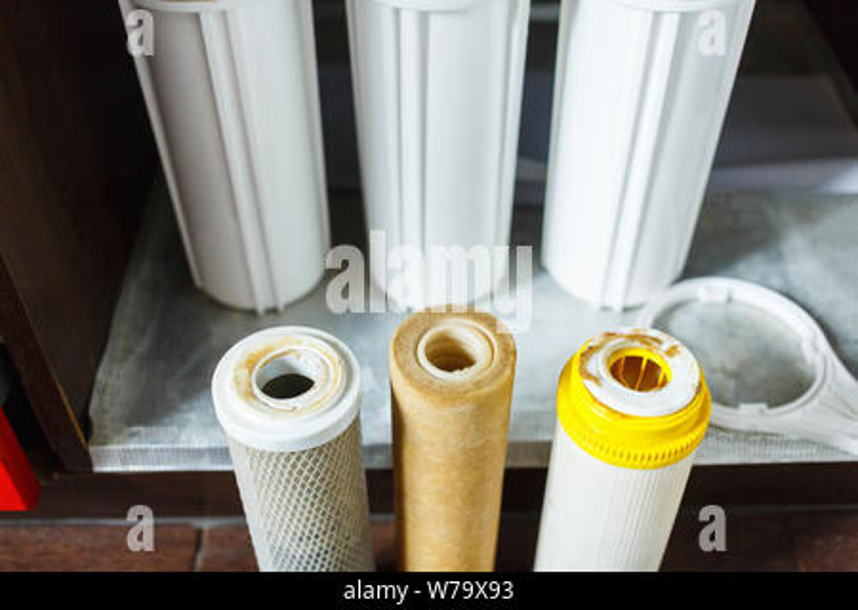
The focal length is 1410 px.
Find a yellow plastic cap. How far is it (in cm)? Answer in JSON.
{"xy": [633, 399], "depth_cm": 68.4}
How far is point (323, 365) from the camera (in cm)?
71.2
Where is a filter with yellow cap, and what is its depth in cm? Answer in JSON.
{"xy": [620, 452], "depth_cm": 68.9}
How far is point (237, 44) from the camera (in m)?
0.745
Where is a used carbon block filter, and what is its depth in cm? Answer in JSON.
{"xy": [450, 437], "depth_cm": 70.3}
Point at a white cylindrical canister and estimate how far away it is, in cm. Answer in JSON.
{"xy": [298, 448], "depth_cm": 69.5}
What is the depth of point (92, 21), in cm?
79.8
